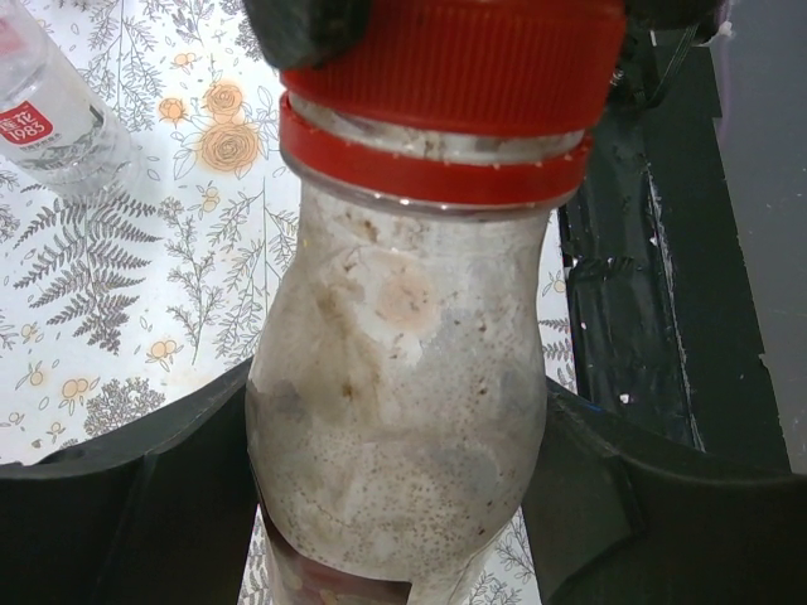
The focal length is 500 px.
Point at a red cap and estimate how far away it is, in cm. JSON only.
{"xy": [494, 68], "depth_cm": 5.0}
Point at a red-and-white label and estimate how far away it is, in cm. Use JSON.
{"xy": [23, 126], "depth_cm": 25.8}
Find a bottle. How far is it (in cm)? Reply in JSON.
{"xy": [63, 138], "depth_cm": 27.9}
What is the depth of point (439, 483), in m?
0.078
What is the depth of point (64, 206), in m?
0.347
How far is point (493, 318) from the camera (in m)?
0.072
